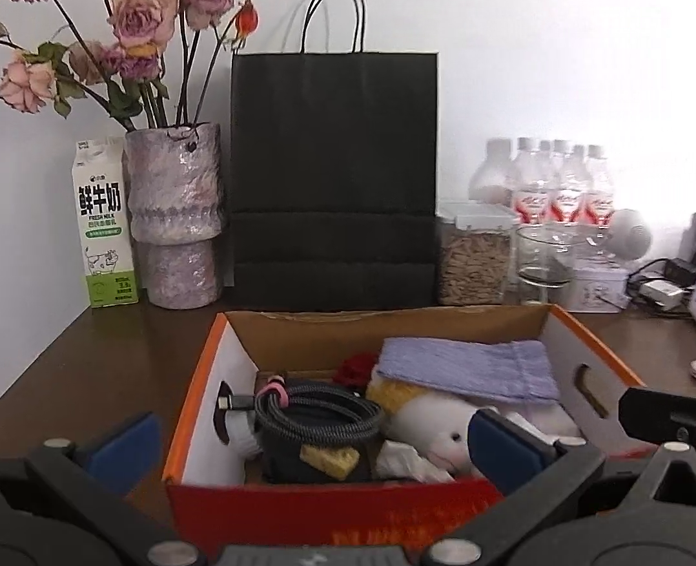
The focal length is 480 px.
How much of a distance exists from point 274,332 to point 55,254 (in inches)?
19.48

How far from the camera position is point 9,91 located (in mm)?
395

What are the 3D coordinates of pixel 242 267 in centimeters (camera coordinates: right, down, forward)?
(-13.4, -2.0, 60.2)

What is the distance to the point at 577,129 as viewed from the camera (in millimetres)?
672

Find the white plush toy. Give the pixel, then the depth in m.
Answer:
(427, 422), 0.325 m

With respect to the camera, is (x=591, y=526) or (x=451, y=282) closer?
(x=591, y=526)

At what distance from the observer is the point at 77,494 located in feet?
0.222

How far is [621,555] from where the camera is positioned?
0.052m

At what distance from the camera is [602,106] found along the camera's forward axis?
66.1 cm

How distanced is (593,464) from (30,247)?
2.785 ft

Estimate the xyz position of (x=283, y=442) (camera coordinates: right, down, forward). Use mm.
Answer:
(-41, 102, 297)

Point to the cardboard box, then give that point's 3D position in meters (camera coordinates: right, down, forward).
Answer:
[217,373], at (-0.100, 0.070, 0.359)

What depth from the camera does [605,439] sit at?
1.103ft

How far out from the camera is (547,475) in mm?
80

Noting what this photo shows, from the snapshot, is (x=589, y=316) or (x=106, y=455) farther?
(x=589, y=316)

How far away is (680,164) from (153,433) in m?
0.903

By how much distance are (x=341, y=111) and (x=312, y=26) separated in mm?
167

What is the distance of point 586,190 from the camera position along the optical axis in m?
0.670

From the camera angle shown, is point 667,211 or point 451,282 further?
point 667,211

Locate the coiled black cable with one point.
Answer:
(317, 412)
